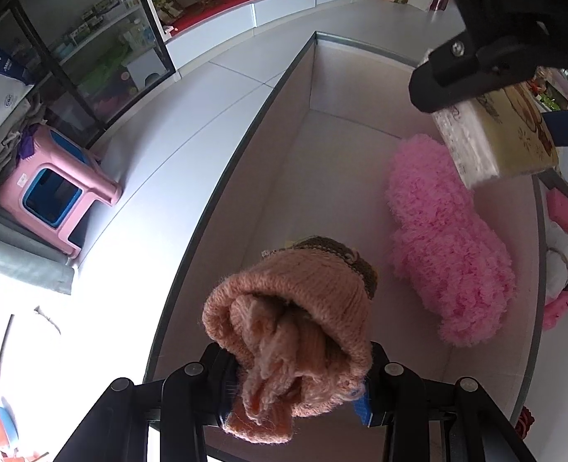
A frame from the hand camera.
Question: Can you tell if the spot at [410, 344] is closer to the camera than the spot at [239, 322]? Return a boolean.
Answer: false

Question: Locate the open box and estimate the distance from the camera (inches). Write "NOT_FOUND" for anything that's not in the picture.
Answer: [226, 187], 4.5 inches

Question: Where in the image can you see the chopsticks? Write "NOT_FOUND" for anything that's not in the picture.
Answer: NOT_FOUND

